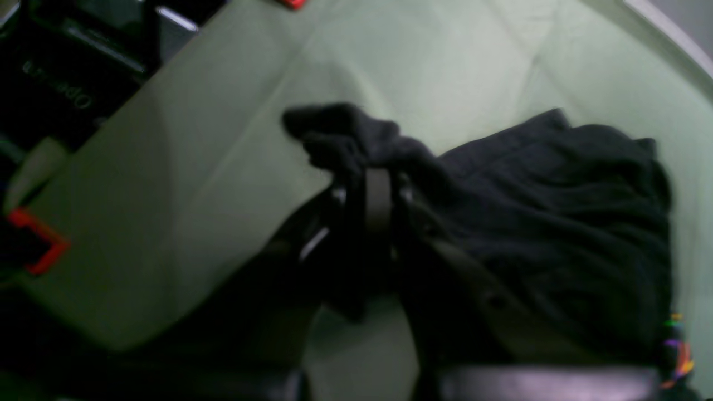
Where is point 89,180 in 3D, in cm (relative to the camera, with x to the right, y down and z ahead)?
(-22.8, -2.0, 24.9)

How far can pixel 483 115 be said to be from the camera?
338 mm

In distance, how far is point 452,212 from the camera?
0.274m

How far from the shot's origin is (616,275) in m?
0.249

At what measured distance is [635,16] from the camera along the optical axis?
45.1cm

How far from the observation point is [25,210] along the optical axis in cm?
23.4

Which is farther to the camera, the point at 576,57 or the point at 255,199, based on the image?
the point at 576,57

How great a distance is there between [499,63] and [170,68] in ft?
1.201

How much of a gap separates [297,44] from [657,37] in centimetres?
52.9

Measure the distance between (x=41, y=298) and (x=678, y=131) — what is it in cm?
68.4

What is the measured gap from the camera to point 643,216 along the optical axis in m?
0.273

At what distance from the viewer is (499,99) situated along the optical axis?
0.350 m

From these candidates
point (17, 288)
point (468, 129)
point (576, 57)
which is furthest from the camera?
point (576, 57)

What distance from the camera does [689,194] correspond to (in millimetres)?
349

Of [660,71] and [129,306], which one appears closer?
[129,306]

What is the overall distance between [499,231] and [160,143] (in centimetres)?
31.3

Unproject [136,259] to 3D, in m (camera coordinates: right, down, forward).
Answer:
(-0.178, 0.044, 0.236)

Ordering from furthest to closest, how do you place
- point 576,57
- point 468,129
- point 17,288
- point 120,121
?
1. point 576,57
2. point 468,129
3. point 120,121
4. point 17,288

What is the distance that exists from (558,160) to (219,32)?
1.226 feet

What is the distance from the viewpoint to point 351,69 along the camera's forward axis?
32.9 centimetres

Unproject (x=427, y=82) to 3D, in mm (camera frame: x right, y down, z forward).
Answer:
(73, -136, 341)

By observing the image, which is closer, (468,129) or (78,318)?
(78,318)

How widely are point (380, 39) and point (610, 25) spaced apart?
355 mm
